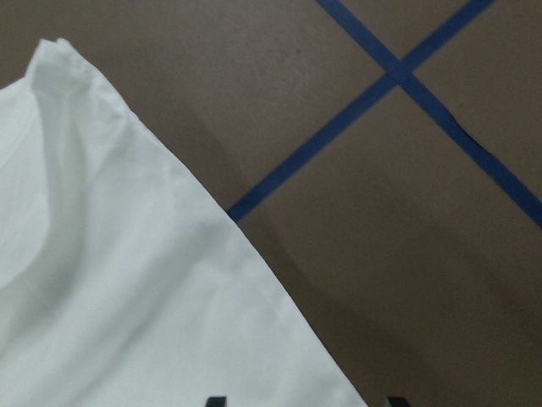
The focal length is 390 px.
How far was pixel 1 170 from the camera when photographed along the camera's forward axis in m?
0.267

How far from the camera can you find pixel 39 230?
0.258m

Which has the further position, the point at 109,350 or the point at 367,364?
the point at 109,350

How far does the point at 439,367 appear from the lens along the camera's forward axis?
21.0cm

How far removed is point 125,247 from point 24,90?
0.434 ft

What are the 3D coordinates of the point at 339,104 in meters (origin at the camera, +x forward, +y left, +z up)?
(0.233, -0.040, 0.058)

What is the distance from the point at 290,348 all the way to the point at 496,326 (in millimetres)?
111

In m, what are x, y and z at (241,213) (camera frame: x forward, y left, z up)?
(0.237, 0.018, -0.007)

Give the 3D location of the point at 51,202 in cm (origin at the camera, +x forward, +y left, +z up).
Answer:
(25.8, 14.6, 0.0)

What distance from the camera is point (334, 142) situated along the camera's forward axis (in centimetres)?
23.1

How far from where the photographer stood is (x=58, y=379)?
24.6 cm

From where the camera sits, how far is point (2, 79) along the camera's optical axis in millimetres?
277

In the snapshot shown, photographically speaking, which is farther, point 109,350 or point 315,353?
point 109,350

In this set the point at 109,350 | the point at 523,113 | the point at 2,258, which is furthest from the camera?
the point at 2,258

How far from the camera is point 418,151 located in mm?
222

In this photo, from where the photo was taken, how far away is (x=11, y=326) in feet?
0.838

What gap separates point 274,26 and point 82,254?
189 mm

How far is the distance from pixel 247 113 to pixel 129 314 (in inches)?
5.66

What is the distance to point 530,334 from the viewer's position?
0.668 feet

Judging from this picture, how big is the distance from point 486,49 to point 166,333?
0.249 meters

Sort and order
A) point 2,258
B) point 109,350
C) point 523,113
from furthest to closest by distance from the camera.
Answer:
point 2,258, point 109,350, point 523,113

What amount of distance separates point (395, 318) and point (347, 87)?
5.32 inches
